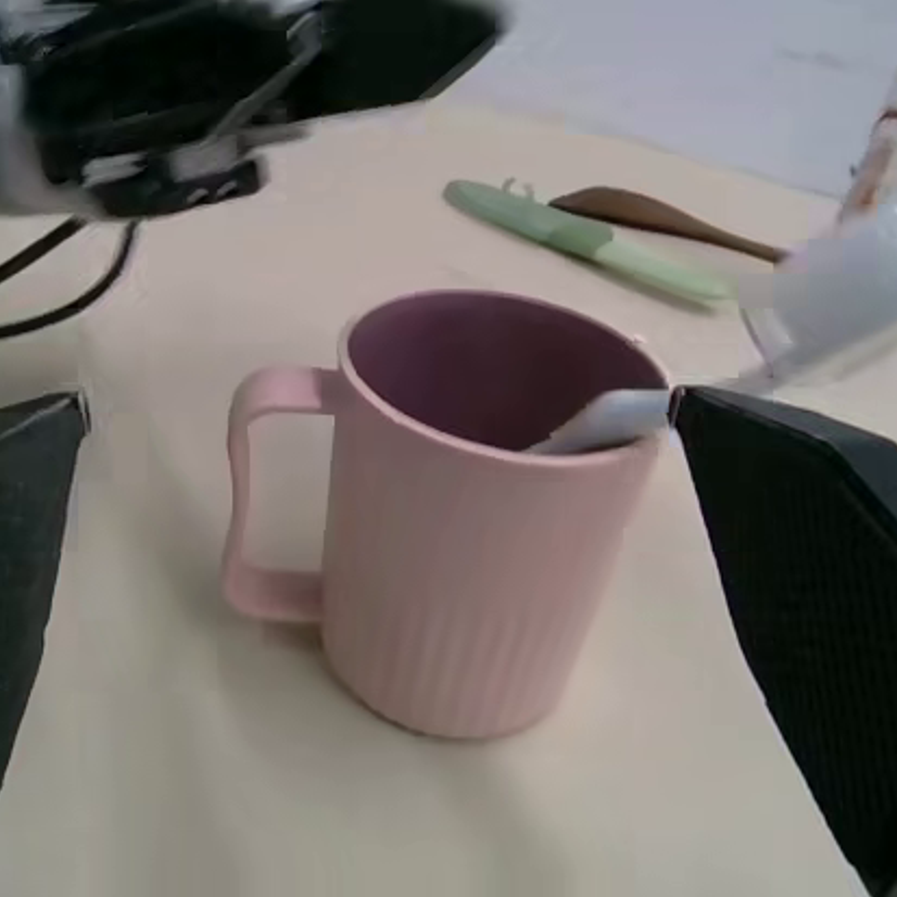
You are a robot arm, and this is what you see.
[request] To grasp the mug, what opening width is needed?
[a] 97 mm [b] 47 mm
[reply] [a]
